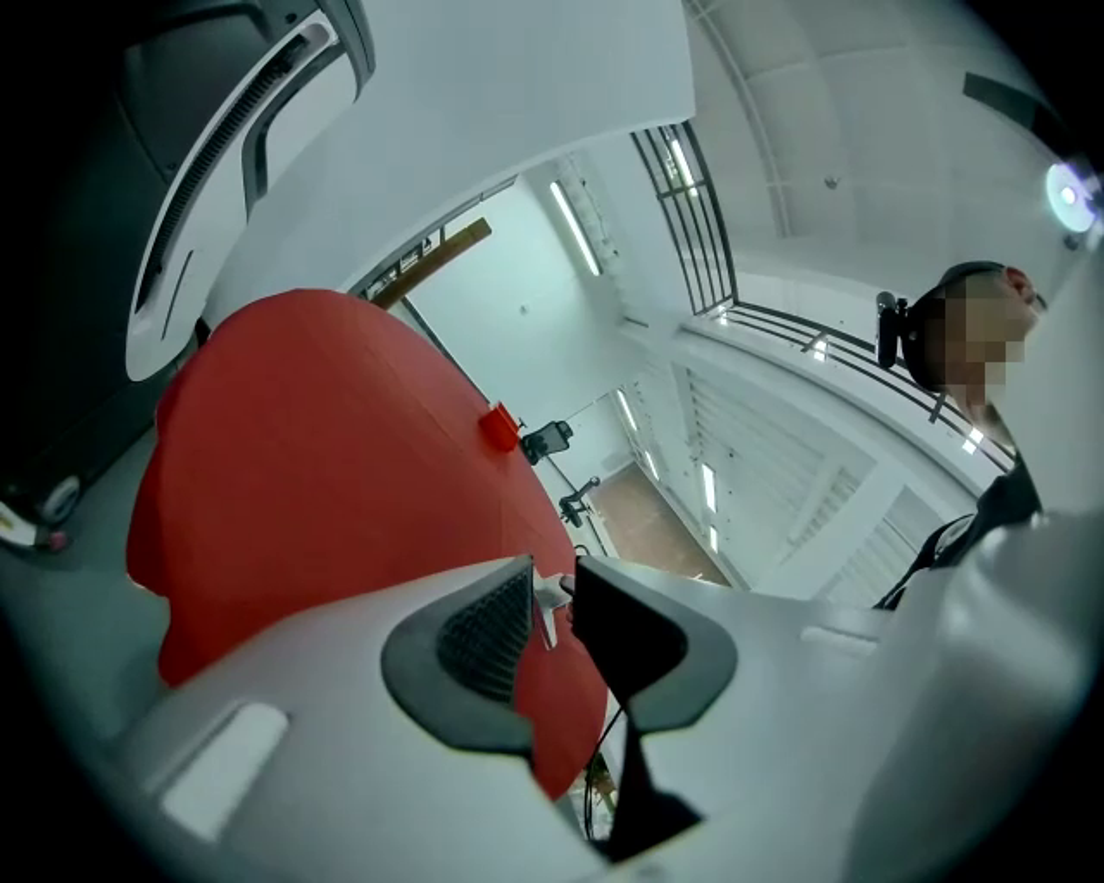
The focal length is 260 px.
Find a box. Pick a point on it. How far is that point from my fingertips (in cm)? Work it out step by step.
Where the fingertips would meet: at (573, 556), depth ≈ 11.0 cm
Box: at (499, 428), depth ≈ 75.5 cm
Forward = object depth - fingertip depth = 75.5 - 11.0 = 64.5 cm
Right of the fingertips ≈ -17.4 cm
Down from the fingertips ≈ -7.9 cm
Straight-line distance = √(forward² + right² + down²) = √(64.5² + (-17.4)² + (-7.9)²) = 67.3 cm
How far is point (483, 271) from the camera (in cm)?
296.5
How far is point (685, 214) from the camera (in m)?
2.17
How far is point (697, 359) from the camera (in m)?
2.37
